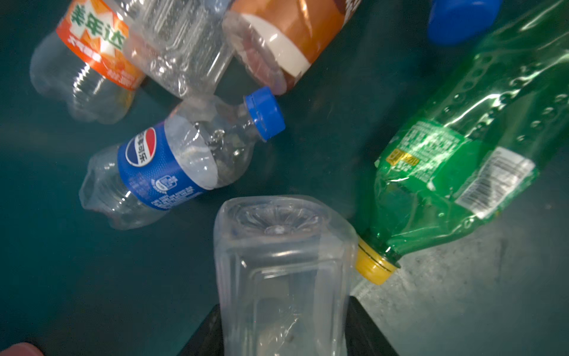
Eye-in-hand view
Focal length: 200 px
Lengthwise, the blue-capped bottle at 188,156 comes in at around 14.9cm.
